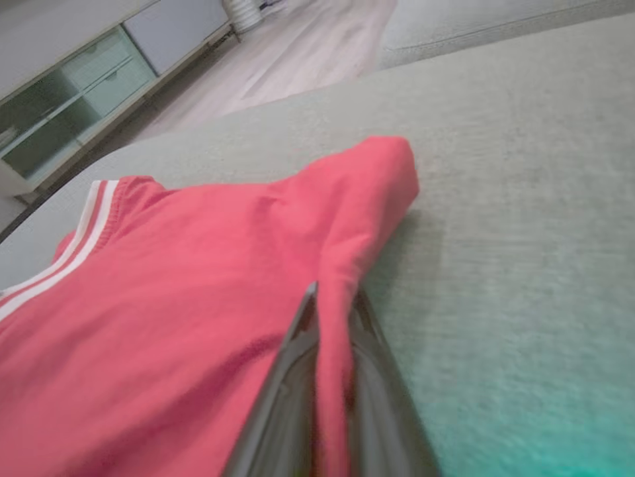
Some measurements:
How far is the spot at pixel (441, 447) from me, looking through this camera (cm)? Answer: 7.5 centimeters
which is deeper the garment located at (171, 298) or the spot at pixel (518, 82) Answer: the spot at pixel (518, 82)
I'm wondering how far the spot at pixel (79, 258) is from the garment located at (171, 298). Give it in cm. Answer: 10.3 centimeters
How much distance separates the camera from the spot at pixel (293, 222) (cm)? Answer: 12.9 centimeters
